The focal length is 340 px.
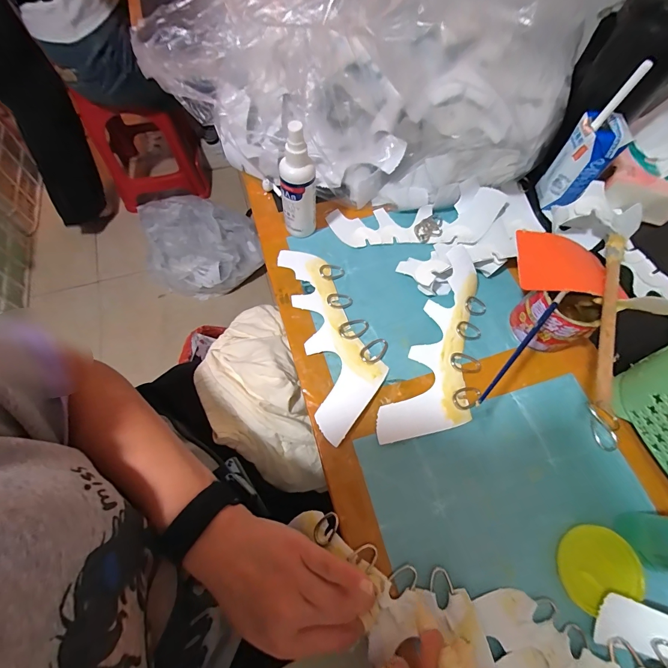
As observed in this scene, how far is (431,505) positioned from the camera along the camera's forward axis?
30.6cm

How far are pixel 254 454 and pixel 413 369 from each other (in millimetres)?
251

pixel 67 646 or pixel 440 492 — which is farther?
pixel 440 492

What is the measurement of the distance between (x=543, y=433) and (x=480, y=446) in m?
0.067

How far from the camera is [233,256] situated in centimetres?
113.9

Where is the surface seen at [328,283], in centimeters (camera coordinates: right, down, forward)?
(-0.6, -5.9, 40.3)

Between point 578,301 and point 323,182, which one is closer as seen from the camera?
point 578,301

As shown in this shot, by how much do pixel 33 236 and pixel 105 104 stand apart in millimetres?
590

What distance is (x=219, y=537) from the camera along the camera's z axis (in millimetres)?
260

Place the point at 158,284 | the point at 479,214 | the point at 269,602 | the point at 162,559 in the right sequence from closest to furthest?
the point at 269,602 → the point at 162,559 → the point at 479,214 → the point at 158,284

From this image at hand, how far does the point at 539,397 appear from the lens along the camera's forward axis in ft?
1.152

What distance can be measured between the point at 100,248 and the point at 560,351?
145.0 centimetres

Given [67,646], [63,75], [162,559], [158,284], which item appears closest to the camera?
[67,646]

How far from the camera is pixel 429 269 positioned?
15.14 inches

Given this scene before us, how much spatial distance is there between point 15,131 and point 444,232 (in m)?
1.668

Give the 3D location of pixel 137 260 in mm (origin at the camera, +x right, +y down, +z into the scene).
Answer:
(-687, -257, 1187)

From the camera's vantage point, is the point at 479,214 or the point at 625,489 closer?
the point at 625,489

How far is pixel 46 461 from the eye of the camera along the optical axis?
0.232 m

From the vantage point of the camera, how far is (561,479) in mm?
314

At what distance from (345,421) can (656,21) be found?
18.95 inches

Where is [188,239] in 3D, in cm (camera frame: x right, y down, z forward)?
(-47.8, -31.0, 111.5)

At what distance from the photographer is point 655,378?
11.61 inches

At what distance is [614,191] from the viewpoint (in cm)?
42.8
